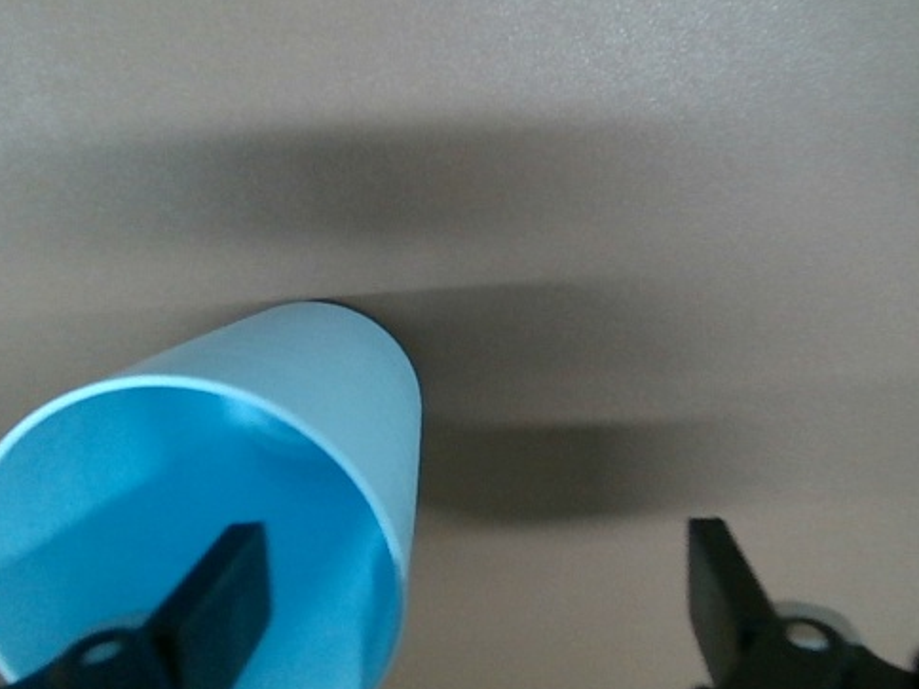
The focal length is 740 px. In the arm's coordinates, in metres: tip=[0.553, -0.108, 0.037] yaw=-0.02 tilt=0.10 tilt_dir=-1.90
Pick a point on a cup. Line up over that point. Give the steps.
Cup: pixel (287, 407)
Where the gripper would land: (493, 444)
Gap right in the image ~ -0.031 m
Gap up in the image ~ 0.041 m
Image right, in the arm's axes = (cos(yaw), sin(yaw)) = (cos(-0.02), sin(-0.02)) = (1.000, -0.020)
Image up, in the arm's axes = (-sin(yaw), cos(yaw)) = (0.020, 1.000)
Move = gap right * image right + gap up * image up = -0.031 * (1.000, -0.020) + 0.041 * (0.020, 1.000) = (-0.030, 0.042) m
Target = tip + move = (0.553, -0.108) + (-0.030, 0.042) = (0.523, -0.066) m
Length of the move = sqrt((-0.030)**2 + 0.042**2) = 0.052 m
Lined up before moving (within 0.02 m)? 0.052 >= 0.02, so no
